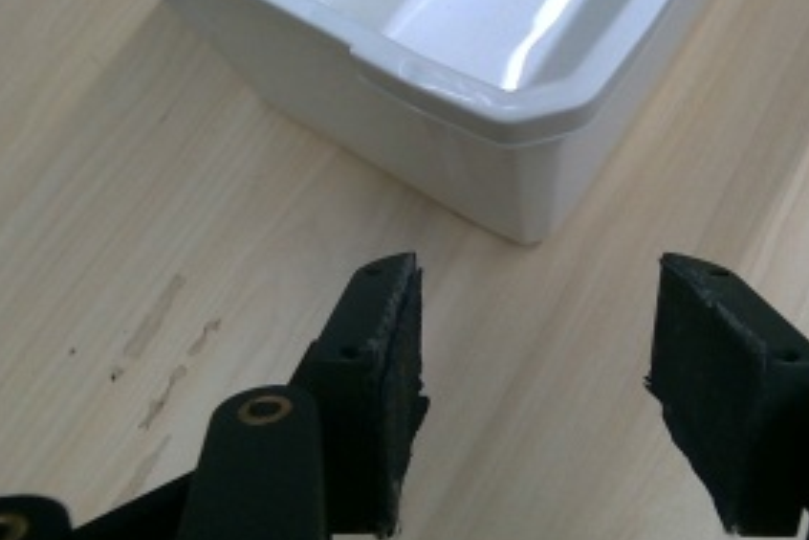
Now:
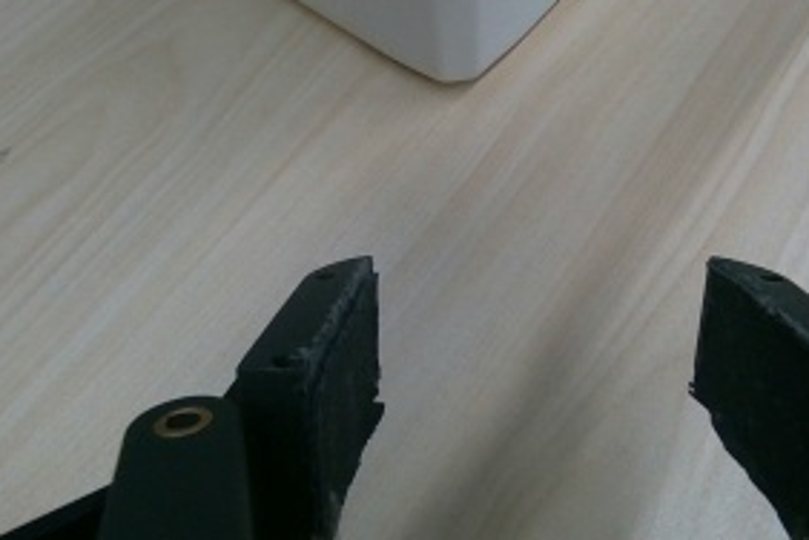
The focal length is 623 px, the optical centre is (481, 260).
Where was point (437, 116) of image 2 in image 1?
[521, 265]
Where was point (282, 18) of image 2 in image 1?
[392, 191]
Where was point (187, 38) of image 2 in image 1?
[325, 216]
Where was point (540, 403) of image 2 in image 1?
[618, 479]
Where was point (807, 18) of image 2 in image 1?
[797, 148]
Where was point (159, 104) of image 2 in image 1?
[316, 274]
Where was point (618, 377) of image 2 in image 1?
[669, 457]
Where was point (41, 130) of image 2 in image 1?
[238, 303]
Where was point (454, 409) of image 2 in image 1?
[561, 488]
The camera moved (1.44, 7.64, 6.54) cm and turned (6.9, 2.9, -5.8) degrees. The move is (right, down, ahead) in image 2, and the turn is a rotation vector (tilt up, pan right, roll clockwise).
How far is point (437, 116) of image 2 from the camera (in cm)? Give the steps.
Same point in image 1: (521, 265)
Lens distortion: small
Corrected for the turn = (521, 265) rotated by (-6.9, -2.9, 5.8) degrees = (485, 343)
Parallax in y = 343 − 116 = 227 px
Pixels from centre = 343 − 260 = 83 px
Depth = (focal length × move down − pixels from centre × move ahead) ÷ parallax = (623 × 7.64 − 83 × 6.54) ÷ 227 = (4759.72 − 542.82) ÷ 227 = 4216.9 ÷ 227 = 18.6 cm
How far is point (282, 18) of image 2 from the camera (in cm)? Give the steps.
Same point in image 1: (392, 191)
Lens distortion: small
Corrected for the turn = (392, 191) rotated by (-6.9, -2.9, 5.8) degrees = (364, 256)
Parallax in y = 256 − 18 = 238 px
Pixels from centre = 256 − 260 = -4 px
Depth = (focal length × move down − pixels from centre × move ahead) ÷ parallax = (623 × 7.64 − (-4) × 6.54) ÷ 238 = (4759.72 − (-26.16)) ÷ 238 = 4785.88 ÷ 238 = 20.1 cm
